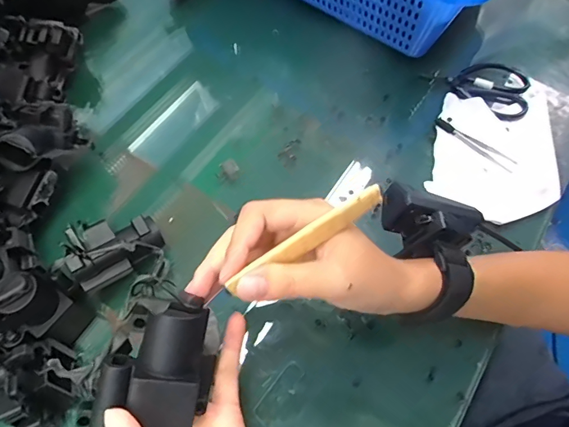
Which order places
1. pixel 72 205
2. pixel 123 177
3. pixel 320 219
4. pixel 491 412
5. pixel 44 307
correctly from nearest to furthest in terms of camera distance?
pixel 320 219 → pixel 44 307 → pixel 72 205 → pixel 491 412 → pixel 123 177

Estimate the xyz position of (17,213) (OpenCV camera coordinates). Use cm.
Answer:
(-21.8, 0.0, 34.3)

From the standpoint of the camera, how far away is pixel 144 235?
1.108 ft

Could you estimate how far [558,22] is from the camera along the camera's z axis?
69.4 centimetres

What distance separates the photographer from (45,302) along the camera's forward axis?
310 mm

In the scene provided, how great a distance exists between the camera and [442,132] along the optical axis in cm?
44.2

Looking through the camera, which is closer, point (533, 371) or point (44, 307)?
point (44, 307)

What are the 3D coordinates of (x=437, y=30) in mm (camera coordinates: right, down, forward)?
(154, -184, 423)

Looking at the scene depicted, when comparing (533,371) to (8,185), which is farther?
(533,371)

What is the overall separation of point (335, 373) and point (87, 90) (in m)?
0.470

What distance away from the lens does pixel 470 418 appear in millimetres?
489

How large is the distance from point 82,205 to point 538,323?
41.8 centimetres

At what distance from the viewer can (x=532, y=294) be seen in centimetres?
31.3

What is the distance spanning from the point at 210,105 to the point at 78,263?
0.615 meters

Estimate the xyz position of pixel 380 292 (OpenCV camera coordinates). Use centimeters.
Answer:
(5.6, 4.6, 24.4)

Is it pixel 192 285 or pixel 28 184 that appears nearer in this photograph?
pixel 192 285

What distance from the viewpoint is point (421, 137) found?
434mm

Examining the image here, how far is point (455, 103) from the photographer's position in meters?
0.454

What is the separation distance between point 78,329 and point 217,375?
0.499ft

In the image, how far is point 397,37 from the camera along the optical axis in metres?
0.455

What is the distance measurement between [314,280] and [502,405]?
414 mm

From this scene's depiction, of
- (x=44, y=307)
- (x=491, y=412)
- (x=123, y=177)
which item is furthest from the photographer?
(x=123, y=177)

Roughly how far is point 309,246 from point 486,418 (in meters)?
0.407
